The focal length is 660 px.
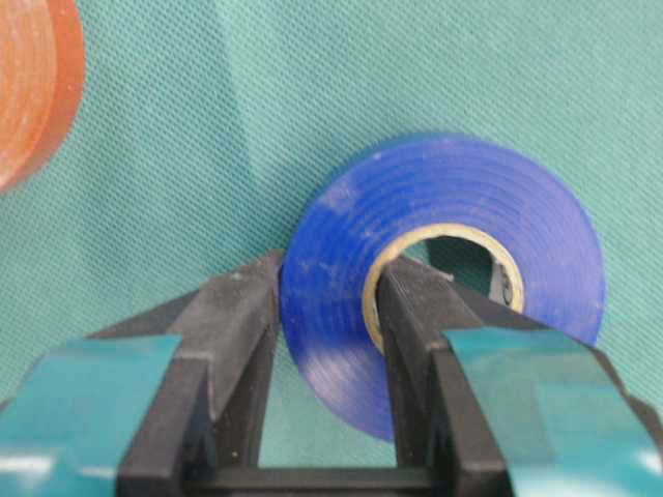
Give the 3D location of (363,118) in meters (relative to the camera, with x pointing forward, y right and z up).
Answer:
(0.159, 0.010, 0.030)

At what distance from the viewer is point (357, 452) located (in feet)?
0.592

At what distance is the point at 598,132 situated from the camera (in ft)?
0.531

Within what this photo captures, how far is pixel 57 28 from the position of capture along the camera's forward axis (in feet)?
0.450

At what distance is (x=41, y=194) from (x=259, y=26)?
67 mm

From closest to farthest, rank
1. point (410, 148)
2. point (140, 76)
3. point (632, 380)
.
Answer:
point (632, 380) < point (410, 148) < point (140, 76)

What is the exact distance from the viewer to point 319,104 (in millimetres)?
158

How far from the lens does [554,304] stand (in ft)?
0.392

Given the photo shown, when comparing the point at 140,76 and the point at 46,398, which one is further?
the point at 140,76

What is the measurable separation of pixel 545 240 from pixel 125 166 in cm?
9.9

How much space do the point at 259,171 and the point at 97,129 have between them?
0.040m

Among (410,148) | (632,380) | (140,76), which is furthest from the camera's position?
(140,76)

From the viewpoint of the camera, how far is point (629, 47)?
0.157 m

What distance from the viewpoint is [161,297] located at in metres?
0.138

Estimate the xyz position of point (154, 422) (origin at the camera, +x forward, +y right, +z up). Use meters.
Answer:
(0.064, -0.016, -0.017)

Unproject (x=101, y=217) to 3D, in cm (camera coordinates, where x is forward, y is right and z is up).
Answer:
(16.3, -5.5, 0.6)

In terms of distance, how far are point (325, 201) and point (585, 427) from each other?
71mm

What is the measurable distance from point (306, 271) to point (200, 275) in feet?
0.165

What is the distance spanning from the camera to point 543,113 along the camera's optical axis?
16.0 centimetres

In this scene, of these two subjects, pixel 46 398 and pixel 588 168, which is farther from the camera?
pixel 588 168

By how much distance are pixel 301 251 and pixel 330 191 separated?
1.3cm

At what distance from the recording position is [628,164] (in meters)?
0.164

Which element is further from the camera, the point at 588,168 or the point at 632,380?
the point at 588,168
